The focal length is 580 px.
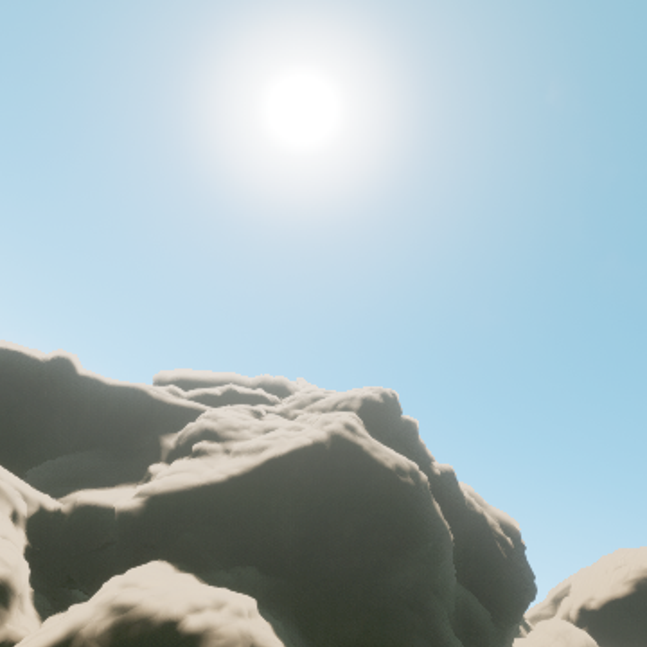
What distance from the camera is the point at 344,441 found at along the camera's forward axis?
44052 millimetres

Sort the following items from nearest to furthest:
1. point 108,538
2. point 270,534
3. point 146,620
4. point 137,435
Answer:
point 146,620
point 108,538
point 270,534
point 137,435

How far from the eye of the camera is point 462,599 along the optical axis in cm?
4949

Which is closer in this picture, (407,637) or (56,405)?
(407,637)

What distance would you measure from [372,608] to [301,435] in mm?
12959

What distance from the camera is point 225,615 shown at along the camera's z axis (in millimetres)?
25097

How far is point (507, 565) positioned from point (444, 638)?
25394 mm

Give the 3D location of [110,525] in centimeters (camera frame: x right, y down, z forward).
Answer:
(-1207, 1178, 3464)

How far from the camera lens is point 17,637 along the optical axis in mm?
25289

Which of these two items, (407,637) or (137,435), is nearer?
(407,637)

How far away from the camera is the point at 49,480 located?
38.8 metres

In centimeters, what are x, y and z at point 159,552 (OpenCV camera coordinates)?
(-872, 1254, 3231)

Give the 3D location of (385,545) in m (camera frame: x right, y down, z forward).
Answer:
(4.34, 15.00, 38.43)

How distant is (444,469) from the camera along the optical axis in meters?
62.6

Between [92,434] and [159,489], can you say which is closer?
[159,489]

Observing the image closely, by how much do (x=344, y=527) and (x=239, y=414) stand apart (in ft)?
52.8

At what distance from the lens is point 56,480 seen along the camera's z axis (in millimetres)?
39048

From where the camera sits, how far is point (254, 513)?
37944mm

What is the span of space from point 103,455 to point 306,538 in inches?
686

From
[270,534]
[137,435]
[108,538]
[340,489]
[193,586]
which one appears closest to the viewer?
[193,586]

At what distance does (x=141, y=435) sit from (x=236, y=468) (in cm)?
1339

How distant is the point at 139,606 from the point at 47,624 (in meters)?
4.00

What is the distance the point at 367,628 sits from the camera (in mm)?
35278
